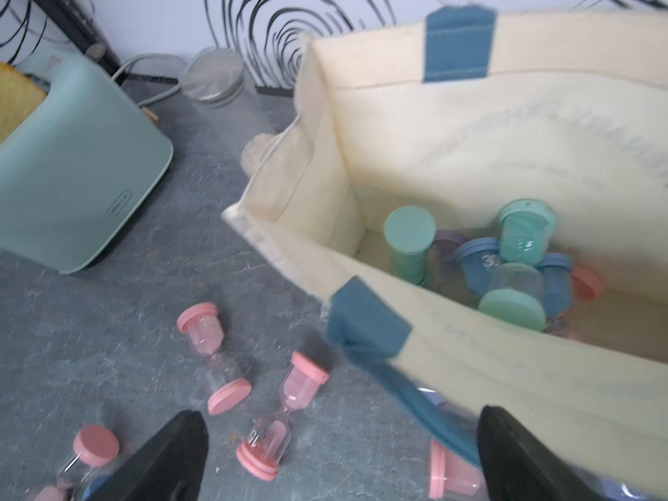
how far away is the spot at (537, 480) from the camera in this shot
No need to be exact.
7cm, roughly.
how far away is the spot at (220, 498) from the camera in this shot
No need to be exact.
32cm, roughly.
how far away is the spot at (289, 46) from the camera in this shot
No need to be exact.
49cm, roughly.
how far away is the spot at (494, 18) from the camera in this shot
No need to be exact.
17cm, roughly.
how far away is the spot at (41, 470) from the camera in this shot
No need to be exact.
37cm, roughly.
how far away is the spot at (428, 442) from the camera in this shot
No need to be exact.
30cm, roughly.
